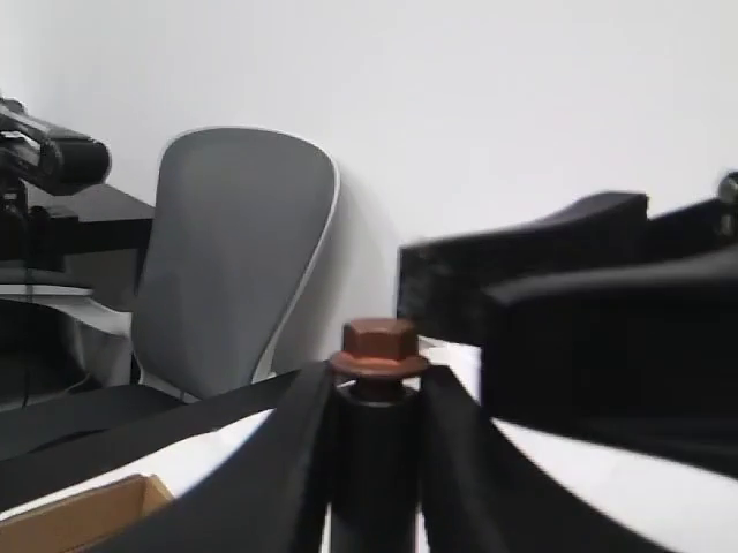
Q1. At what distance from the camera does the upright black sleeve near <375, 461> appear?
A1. I'd estimate 10.2 centimeters.

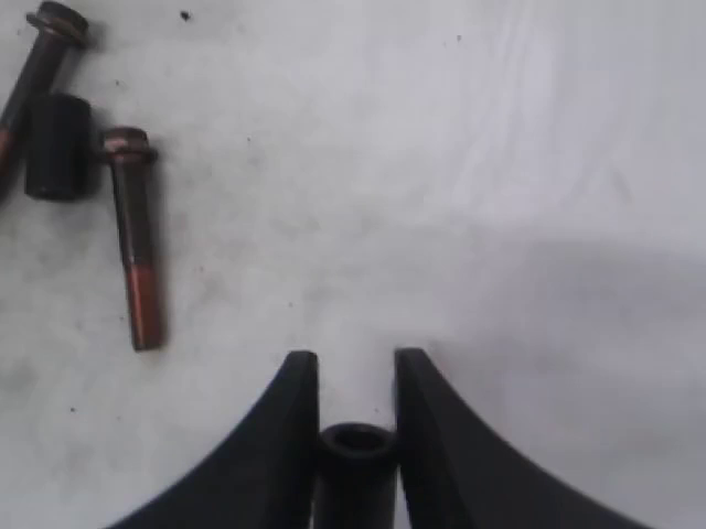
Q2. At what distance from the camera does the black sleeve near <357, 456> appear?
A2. I'd estimate 10.4 centimeters.

